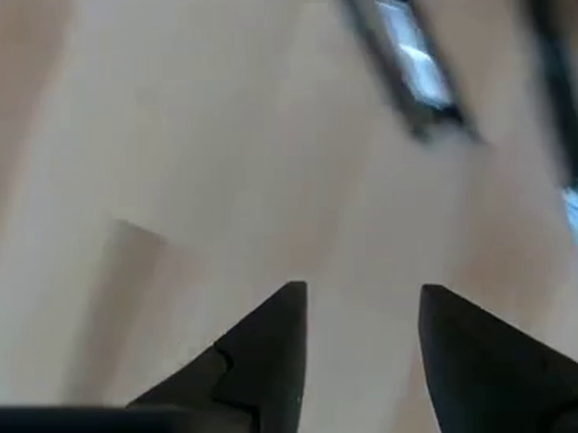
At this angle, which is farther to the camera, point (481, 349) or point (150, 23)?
point (150, 23)

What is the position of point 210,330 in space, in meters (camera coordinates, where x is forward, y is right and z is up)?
(0.214, -0.032, -0.047)

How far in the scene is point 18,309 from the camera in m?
0.234

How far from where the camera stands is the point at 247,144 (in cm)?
20.7

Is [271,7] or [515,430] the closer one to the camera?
[515,430]

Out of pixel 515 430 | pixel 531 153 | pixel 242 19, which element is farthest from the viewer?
pixel 242 19

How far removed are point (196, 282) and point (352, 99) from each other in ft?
0.317

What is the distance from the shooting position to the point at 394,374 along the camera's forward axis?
198mm

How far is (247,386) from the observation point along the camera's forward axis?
64 mm

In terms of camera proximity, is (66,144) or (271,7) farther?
(66,144)

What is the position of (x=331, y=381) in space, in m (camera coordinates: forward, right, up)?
(0.204, 0.017, -0.065)

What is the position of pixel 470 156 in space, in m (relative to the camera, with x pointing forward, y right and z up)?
(0.189, 0.067, 0.022)

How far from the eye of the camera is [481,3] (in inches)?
7.30

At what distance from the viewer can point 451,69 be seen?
18.9 cm

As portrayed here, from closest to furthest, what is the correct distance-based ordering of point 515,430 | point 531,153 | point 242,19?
1. point 515,430
2. point 531,153
3. point 242,19

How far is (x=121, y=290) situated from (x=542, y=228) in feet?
0.556

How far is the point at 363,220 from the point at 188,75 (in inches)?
3.61

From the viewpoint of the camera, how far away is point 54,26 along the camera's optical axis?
0.224 meters

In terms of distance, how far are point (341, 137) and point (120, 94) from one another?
95 millimetres

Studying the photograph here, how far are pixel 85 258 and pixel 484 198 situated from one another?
16.6 centimetres

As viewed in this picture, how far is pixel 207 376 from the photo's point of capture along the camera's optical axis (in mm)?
66

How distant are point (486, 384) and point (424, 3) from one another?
0.159 m

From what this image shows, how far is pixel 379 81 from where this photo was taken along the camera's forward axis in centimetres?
19.5
